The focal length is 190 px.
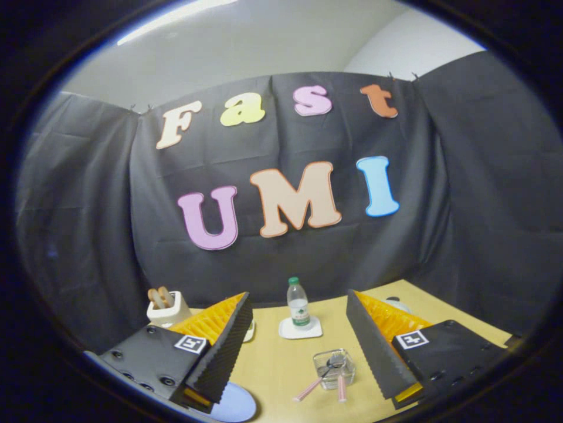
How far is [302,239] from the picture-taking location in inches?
30.93

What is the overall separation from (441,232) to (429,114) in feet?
2.66

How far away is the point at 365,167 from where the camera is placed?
0.78m

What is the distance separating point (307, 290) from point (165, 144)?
1.11m

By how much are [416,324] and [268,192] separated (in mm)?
756

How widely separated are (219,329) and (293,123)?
2.986ft

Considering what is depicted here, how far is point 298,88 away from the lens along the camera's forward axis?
818mm

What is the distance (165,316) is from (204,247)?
1.420 feet

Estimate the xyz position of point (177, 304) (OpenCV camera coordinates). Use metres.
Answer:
(-0.349, 0.336, 0.488)

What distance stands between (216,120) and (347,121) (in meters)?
0.64

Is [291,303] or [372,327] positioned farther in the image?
[291,303]

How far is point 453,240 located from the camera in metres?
0.72

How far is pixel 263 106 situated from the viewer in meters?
0.82

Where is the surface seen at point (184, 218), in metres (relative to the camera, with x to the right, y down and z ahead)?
(-0.453, 0.031, 0.816)

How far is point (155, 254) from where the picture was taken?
82.0cm

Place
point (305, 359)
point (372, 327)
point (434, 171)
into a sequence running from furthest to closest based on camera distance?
1. point (434, 171)
2. point (305, 359)
3. point (372, 327)

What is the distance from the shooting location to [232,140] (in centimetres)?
81.9

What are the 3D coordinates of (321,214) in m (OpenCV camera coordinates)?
(0.165, 0.015, 0.781)

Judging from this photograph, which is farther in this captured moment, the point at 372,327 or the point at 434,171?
the point at 434,171

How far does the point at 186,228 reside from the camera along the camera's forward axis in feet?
2.67

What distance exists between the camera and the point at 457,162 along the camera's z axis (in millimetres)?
662

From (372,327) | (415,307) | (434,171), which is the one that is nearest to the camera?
(372,327)

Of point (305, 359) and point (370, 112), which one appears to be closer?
point (305, 359)
